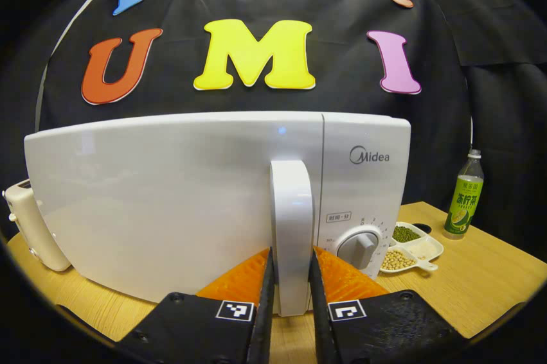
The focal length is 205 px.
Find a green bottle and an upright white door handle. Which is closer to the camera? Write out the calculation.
Green bottle: at (463, 197), depth ≈ 28.4 cm
Upright white door handle: at (291, 210), depth ≈ 10.0 cm
Compare the depths: 10.0 < 28.4
Answer: upright white door handle
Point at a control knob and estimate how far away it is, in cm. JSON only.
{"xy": [358, 245], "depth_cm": 13.2}
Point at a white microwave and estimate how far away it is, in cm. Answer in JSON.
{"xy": [176, 197], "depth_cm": 11.1}
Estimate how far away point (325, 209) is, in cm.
12.8
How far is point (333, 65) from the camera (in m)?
0.528
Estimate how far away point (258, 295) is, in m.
0.078
